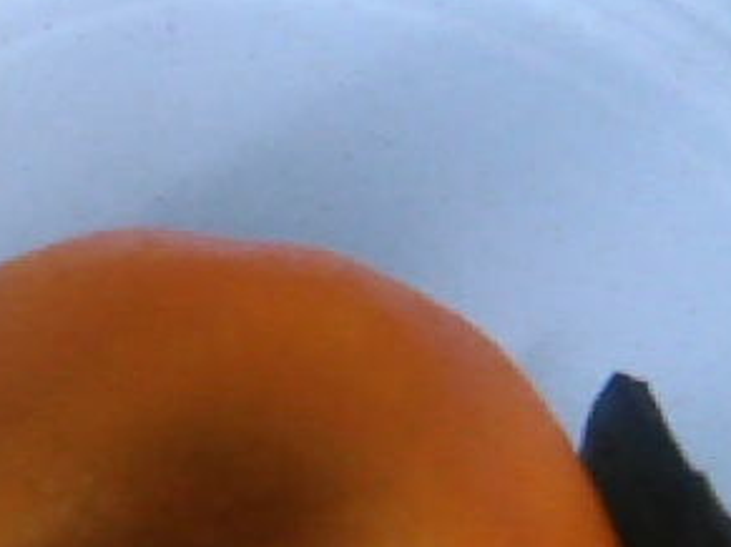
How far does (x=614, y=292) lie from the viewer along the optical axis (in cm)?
17.5

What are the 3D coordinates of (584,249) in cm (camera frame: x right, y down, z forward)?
(3.0, -0.3, 17.6)

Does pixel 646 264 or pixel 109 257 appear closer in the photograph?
pixel 109 257

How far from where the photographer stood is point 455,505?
0.087 metres

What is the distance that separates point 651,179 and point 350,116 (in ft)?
0.143

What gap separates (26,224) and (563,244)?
74 millimetres

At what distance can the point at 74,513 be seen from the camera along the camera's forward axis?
0.081 m

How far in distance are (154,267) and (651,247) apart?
0.325 feet

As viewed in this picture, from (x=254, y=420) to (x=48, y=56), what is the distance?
9.9cm

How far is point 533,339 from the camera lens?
171 millimetres

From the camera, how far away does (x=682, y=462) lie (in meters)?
0.102

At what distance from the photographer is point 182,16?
0.570 feet

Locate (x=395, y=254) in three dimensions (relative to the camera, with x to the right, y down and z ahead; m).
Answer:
(0.004, -0.003, 0.172)

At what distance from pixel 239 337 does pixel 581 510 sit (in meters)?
0.031

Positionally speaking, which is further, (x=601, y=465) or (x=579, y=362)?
(x=579, y=362)

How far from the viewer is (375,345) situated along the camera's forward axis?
9.3 cm

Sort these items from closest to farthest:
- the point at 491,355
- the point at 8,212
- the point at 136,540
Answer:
1. the point at 136,540
2. the point at 491,355
3. the point at 8,212

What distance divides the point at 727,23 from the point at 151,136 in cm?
8.2

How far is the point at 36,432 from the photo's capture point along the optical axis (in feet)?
0.275

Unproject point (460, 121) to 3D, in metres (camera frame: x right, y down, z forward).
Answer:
(0.014, -0.022, 0.179)

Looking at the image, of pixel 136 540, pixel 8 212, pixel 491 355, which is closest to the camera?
pixel 136 540

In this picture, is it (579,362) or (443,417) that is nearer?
(443,417)

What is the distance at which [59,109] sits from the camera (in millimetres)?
167
